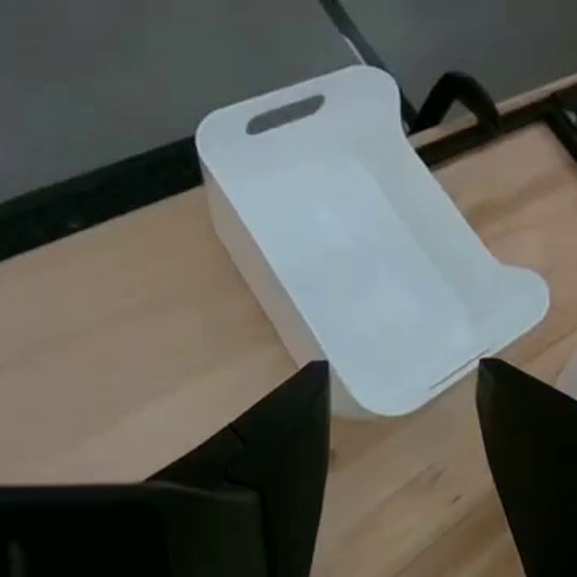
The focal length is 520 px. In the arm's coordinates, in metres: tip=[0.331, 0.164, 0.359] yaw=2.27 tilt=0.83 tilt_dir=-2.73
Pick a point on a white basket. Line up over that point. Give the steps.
White basket: pixel (388, 295)
Going straight down, the gripper lands at: (263, 480)
Offset right in the image ≈ 0.078 m
Offset up in the image ≈ 0.125 m
Image right, in the arm's axes = (cos(yaw), sin(yaw)) = (cos(2.27), sin(2.27)) = (-0.644, 0.765)
Image up, in the arm's axes = (-sin(yaw), cos(yaw)) = (-0.765, -0.644)
Move = offset right × image right + offset up × image up = 0.078 × (-0.644, 0.765) + 0.125 × (-0.765, -0.644) = (-0.146, -0.021) m
Target = tip + move = (0.331, 0.164) + (-0.146, -0.021) = (0.185, 0.143) m
Length of the move = √((-0.146)² + (-0.021)²) = 0.148 m
Already lined up (within 0.02 m)? 0.148 ≥ 0.02, so no
